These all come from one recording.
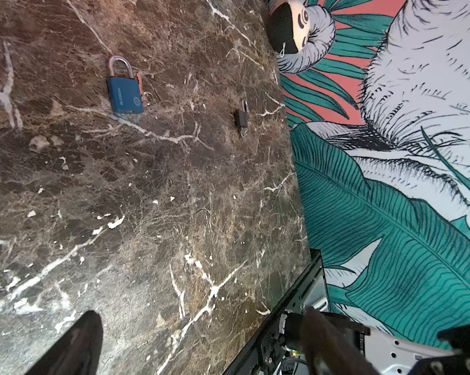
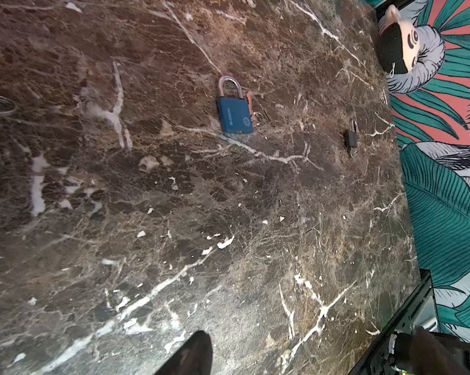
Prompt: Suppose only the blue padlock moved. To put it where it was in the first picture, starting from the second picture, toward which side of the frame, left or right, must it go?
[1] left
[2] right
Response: [1] left

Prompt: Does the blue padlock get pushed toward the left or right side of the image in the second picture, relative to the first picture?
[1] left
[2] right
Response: [2] right

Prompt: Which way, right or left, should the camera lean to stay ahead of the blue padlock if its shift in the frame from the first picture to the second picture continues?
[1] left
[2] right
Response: [2] right

